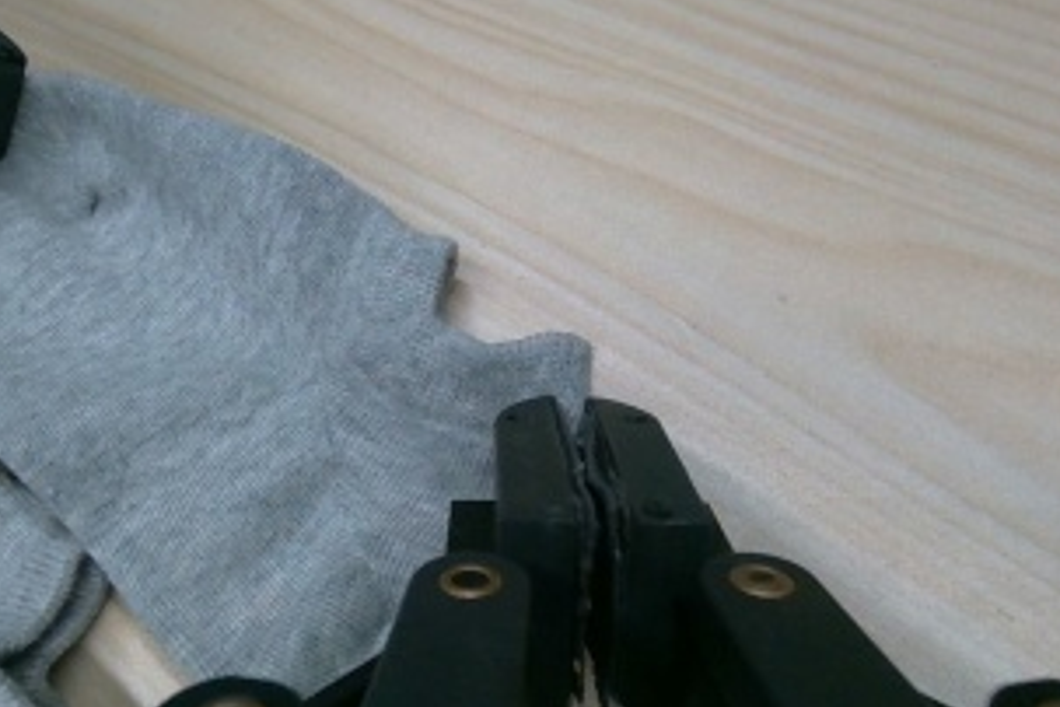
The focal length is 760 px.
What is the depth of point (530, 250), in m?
0.145
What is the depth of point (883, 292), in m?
0.132
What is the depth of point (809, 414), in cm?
12.4
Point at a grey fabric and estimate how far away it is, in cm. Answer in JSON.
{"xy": [145, 292], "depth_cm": 14.7}
